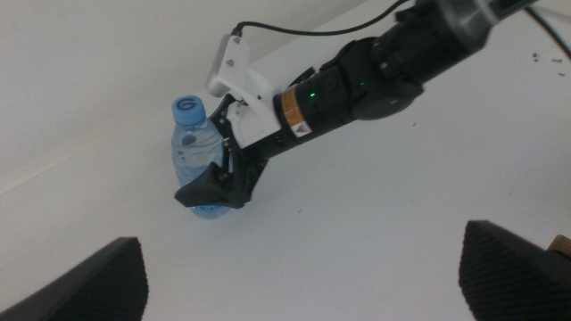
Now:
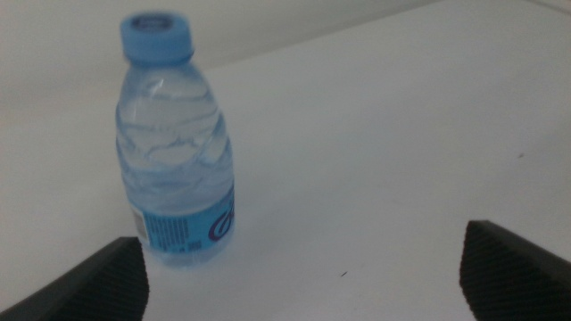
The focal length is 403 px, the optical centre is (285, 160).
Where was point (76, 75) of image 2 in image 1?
[120, 103]
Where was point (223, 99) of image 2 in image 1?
hidden
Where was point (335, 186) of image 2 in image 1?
[294, 160]
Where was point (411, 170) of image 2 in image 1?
[342, 143]
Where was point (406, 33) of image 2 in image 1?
[349, 31]
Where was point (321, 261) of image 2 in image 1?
[286, 205]
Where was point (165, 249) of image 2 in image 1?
[201, 207]
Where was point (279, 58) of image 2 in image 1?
[255, 68]
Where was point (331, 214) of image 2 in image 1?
[292, 177]
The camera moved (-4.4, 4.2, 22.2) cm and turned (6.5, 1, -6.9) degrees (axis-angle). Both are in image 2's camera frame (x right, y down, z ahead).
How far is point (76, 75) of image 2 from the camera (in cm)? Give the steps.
Same point in image 1: (120, 103)
Lens distortion: small
With the camera's turn undone = (120, 103) rotated by (-6.5, -1, 6.9) degrees = (119, 129)
Disparity in y = 129 - 75 = 54 px
Pixels from centre = 129 - 160 = -31 px
Depth = (focal length * move down - pixels from centre * move ahead) / disparity = (403 * 4.2 - (-31) * 22.2) / 54 = (1692.6 - (-688.2)) / 54 = 2380.8 / 54 = 44.1 cm
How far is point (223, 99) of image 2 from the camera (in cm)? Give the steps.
Same point in image 1: hidden, so can't triangulate
Depth by eye: about 45.0 cm
